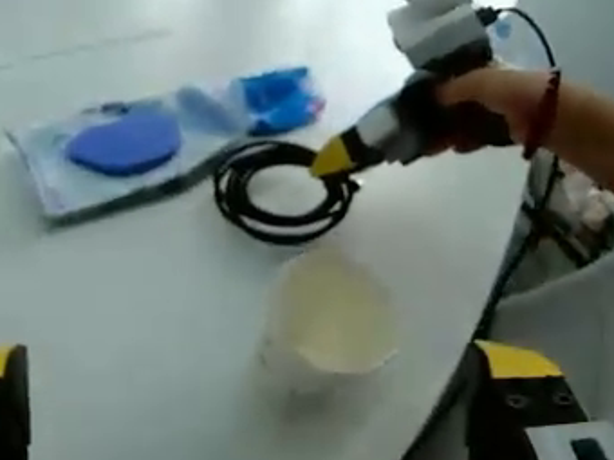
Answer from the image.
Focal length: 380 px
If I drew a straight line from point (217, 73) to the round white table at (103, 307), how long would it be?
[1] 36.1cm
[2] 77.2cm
[1] 36.1cm
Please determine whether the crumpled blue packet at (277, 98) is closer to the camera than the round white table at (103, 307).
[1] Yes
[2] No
[2] No
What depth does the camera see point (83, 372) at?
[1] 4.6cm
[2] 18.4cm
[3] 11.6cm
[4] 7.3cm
[2] 18.4cm
